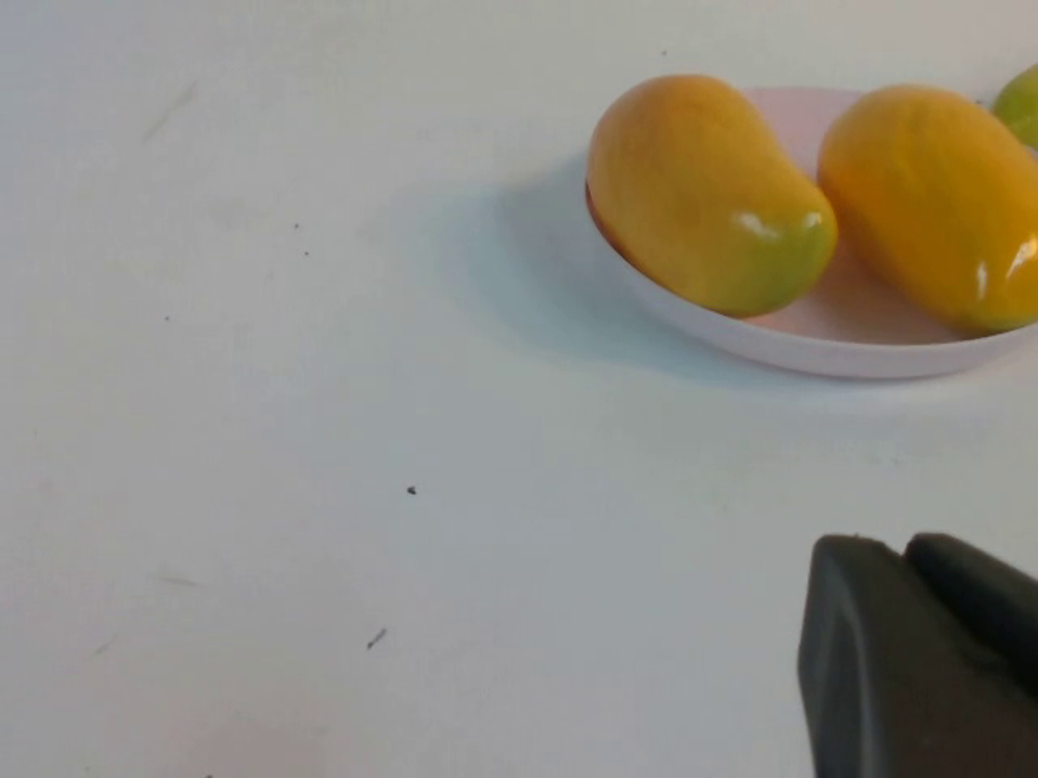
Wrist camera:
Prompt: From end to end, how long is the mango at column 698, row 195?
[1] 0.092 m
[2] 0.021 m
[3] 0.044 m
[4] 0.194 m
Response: [1] 0.092 m

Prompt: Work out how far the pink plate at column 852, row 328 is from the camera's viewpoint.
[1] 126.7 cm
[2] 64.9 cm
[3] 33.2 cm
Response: [3] 33.2 cm

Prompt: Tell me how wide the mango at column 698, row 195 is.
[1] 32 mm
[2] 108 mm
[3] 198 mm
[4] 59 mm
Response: [4] 59 mm

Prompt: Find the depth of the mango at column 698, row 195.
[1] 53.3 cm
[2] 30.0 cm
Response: [2] 30.0 cm

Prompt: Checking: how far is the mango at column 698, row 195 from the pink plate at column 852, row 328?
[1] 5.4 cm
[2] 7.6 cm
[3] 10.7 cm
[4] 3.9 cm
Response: [2] 7.6 cm

